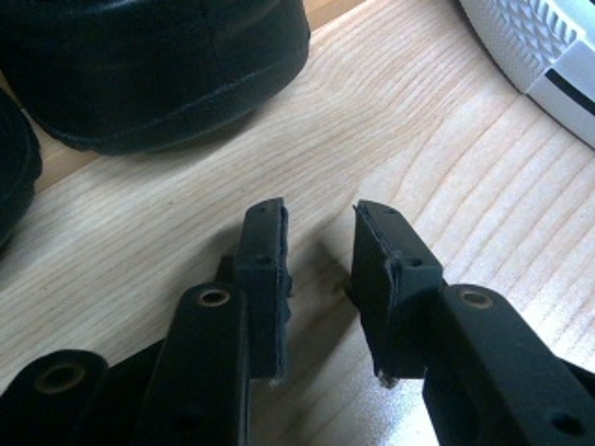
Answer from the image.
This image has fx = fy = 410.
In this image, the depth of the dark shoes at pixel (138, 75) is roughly 8 cm.
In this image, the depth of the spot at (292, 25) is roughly 10 cm.
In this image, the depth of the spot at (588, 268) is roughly 12 cm.
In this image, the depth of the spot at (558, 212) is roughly 13 cm.
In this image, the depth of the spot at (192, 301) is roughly 7 cm.
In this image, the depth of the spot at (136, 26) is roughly 8 cm.
